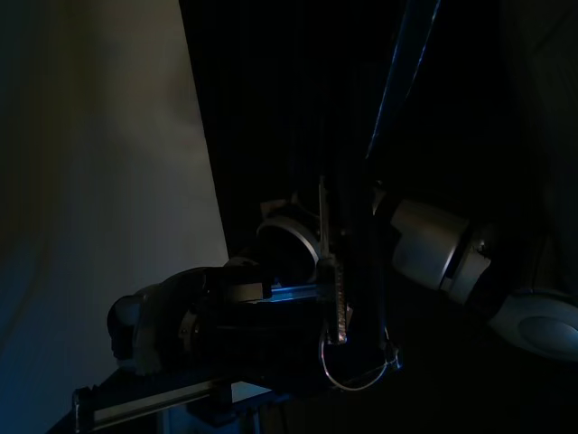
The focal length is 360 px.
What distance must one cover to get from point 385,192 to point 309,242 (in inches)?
3.75

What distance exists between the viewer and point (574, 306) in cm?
25.1

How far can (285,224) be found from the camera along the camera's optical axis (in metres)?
0.307

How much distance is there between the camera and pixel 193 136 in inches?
26.62

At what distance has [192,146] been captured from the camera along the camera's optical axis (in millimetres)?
672

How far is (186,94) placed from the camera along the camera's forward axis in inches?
26.87

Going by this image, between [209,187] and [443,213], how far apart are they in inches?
18.35

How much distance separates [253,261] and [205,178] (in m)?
0.410

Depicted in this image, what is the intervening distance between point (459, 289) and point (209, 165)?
51.3cm

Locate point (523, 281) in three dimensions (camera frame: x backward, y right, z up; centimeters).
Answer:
(-27.0, 17.9, -4.5)

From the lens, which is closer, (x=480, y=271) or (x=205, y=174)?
(x=480, y=271)

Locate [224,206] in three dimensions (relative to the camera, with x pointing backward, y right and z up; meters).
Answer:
(-0.679, -0.123, 0.031)

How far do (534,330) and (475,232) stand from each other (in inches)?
3.33

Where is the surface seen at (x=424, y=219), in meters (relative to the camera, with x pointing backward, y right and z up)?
(-0.299, 0.113, 0.003)

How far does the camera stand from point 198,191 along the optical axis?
0.658 meters

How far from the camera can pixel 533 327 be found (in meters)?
0.269

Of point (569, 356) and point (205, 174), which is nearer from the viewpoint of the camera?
point (569, 356)

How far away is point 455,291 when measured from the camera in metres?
0.291

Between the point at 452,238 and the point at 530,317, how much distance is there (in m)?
0.081

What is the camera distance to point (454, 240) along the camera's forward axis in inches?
11.21
